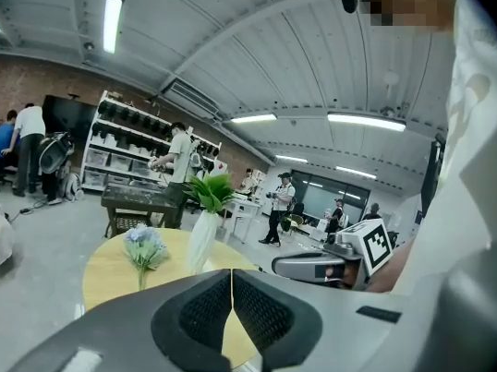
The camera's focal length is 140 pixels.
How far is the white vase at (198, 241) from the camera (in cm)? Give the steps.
Physical size ~ 7.0 cm
Edges: (189, 238), (212, 246)
Size in the image = sqrt((212 - 189)**2 + (246 - 238)**2) = 24 px
Distance = focal length * physical size / size in the image = 140 * 7.0 / 24 = 40.8 cm
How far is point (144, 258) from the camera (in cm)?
33.0
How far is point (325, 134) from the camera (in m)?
2.761
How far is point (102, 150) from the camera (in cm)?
205.3
